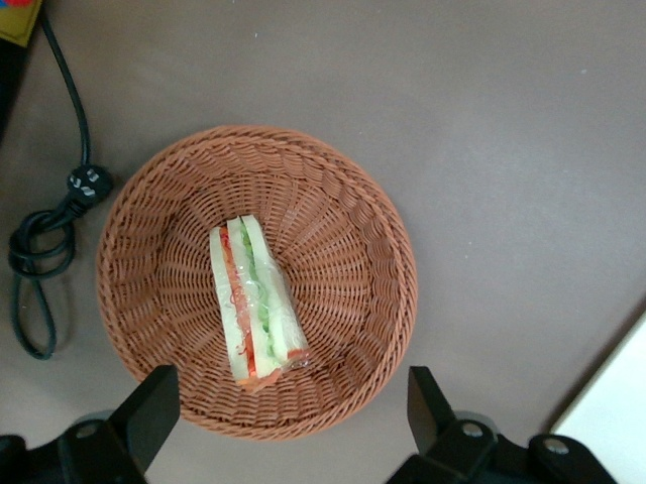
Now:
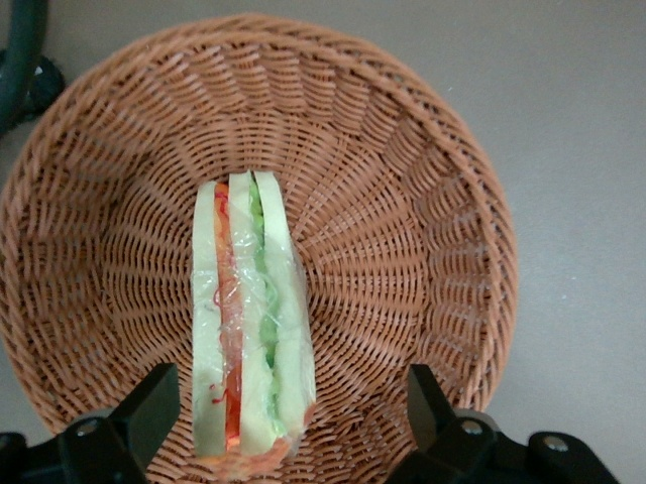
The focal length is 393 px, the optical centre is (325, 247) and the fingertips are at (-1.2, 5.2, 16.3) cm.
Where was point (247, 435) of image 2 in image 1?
[259, 368]
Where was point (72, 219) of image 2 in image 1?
[136, 265]
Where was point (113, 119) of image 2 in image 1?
[150, 201]
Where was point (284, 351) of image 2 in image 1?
[272, 322]
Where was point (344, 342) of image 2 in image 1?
[321, 312]
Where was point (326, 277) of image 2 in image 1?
[300, 273]
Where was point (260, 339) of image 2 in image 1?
[259, 318]
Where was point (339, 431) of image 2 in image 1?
[330, 370]
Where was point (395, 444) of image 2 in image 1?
[362, 370]
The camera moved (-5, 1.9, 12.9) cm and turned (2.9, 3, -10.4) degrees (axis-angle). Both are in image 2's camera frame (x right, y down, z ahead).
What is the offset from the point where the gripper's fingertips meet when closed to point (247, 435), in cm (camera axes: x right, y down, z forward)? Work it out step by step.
Match in image 1: (259, 368)
Lens distortion: small
With the camera's turn undone = (259, 368) rotated by (-2.9, -3, 10.4) degrees = (213, 375)
Shift in y = 375 - 435 = -60 px
Pixels from centre = 375 - 247 = 128 px
Depth = (focal length × move down - pixels from centre × move ahead) / shift = (393 × 1.9 - 128 × 12.9) / (-60) = (746.7 - 1651.2) / (-60) = -904.5 / (-60) = 15.1 cm
Right of the camera = (x - centre x) × depth / focal length = (247 - 325) × 15.1 / 393 = -3.0 cm
Down from the camera = (y - centre y) × depth / focal length = (435 - 247) × 15.1 / 393 = 7.2 cm
From the fingertips = (right, down, depth) - fingertips = (-3.0, 7.2, 15.1) - (-1.2, 5.2, 16.3) = (-1.8, 2.0, -1.2) cm
Between the fingers? maybe
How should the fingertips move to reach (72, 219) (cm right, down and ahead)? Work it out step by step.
Match in image 1: (136, 265)
Lens distortion: small
With the camera's turn undone = (136, 265) rotated by (-2.9, -3, 10.4) degrees = (108, 248)
Shift in x = 108 - 72 = 36 px
Pixels from centre = 108 - 325 = -217 px
Depth = (focal length × move right - pixels from centre × move ahead) / shift = (393 × (-5) - (-217) × 12.9) / 36 = (-1965 - (-2799.3)) / 36 = 834.3 / 36 = 23.2 cm
Right of the camera ≈ -15.1 cm
Down from the camera ≈ -1.7 cm
From the fingertips = (right, down, depth) - fingertips = (-15.1, -1.7, 23.2) - (-1.2, 5.2, 16.3) = (-13.9, -6.9, 6.9) cm
Between the fingers? no
